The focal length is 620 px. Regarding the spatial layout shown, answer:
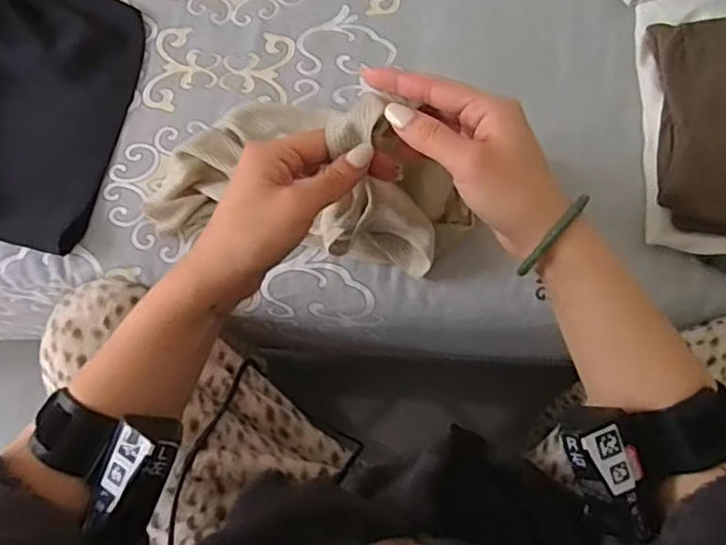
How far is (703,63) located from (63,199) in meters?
0.636

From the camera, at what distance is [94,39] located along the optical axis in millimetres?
684

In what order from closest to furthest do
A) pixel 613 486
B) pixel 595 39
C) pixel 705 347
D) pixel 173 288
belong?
pixel 613 486
pixel 173 288
pixel 705 347
pixel 595 39

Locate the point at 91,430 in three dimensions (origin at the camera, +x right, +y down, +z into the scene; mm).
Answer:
(-150, 86, 361)

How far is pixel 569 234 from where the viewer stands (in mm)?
335

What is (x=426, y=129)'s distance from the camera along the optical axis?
34.7cm

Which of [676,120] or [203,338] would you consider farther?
[676,120]

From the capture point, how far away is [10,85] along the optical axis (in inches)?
26.64

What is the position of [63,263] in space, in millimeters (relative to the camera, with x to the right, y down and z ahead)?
(-292, -11, 627)

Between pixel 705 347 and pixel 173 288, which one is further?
pixel 705 347

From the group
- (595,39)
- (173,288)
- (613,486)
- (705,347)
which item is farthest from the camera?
(595,39)

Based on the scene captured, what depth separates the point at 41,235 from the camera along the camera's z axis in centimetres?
60.6

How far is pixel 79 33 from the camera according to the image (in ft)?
2.259

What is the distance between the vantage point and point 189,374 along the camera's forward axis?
392 millimetres

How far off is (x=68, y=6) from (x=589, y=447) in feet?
2.334

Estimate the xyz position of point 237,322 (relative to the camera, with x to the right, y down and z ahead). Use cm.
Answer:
(-13.5, 5.3, 68.9)

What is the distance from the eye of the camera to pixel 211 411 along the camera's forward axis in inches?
23.22

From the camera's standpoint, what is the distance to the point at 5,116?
663mm

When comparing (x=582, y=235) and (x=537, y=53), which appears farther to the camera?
(x=537, y=53)

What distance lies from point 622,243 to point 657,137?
105mm

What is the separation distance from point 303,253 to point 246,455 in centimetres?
19.2

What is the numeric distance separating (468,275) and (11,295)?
1.520 feet

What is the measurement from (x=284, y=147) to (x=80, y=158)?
0.352m
